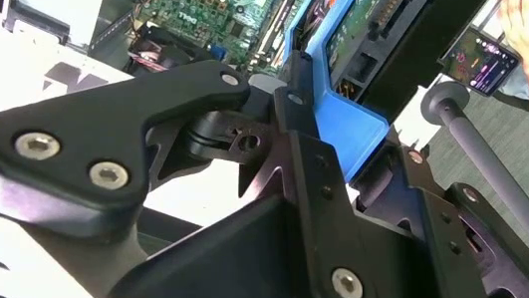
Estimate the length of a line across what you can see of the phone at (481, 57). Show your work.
Physical span ≈ 7.9 cm
Edge pixels: (464, 83), (494, 40)
Span in pixels = √((494 - 464)² + (83 - 40)²) = 52 px
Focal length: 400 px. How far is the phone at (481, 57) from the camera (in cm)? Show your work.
Depth = focal length × physical span / span in pixels = 400 × 7.9 / 52 = 60.8 cm
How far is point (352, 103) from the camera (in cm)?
12.3
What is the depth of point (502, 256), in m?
0.102
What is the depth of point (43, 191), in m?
0.060
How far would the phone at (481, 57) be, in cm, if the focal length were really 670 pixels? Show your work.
Depth = focal length × physical span / span in pixels = 670 × 7.9 / 52 = 101.8 cm
